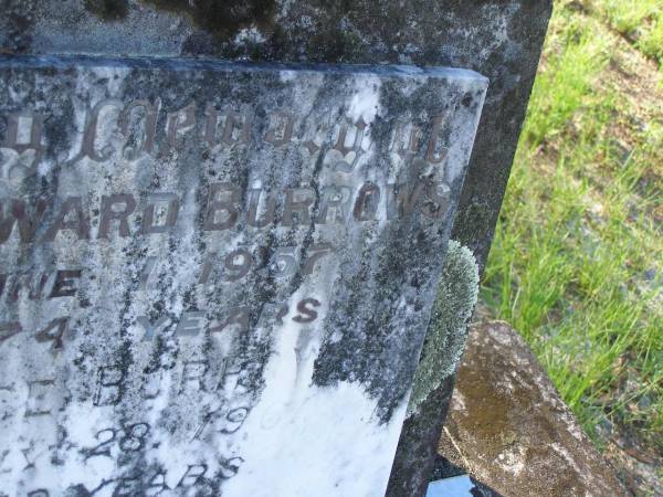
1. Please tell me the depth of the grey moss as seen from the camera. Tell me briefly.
Approximately 110.1cm.
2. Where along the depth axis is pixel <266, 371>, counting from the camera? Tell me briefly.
97.0cm.
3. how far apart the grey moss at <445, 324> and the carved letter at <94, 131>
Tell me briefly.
About 38.3cm.
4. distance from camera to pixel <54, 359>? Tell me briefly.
The depth is 88.2cm.
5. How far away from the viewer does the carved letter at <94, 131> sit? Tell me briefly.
82.4cm.
